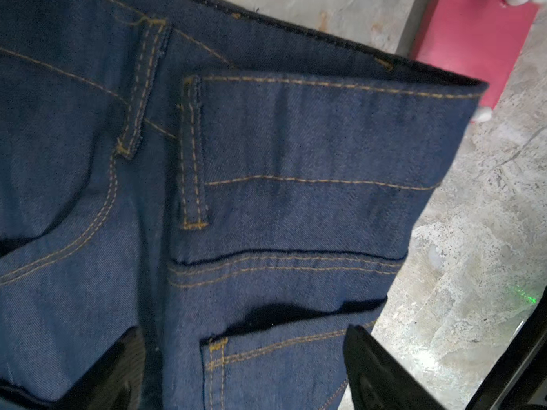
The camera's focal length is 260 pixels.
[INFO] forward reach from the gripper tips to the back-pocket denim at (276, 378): 3.0 centimetres
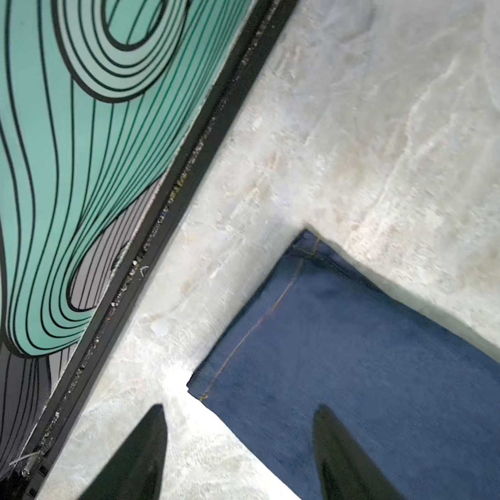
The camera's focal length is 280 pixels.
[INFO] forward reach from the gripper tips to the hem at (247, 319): 12.9 centimetres
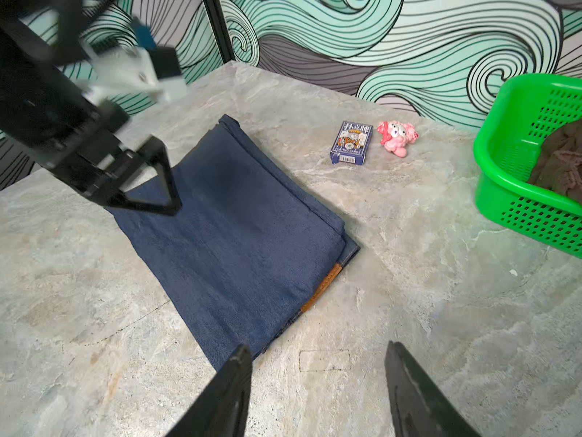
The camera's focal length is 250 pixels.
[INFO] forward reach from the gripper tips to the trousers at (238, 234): 24.5 centimetres
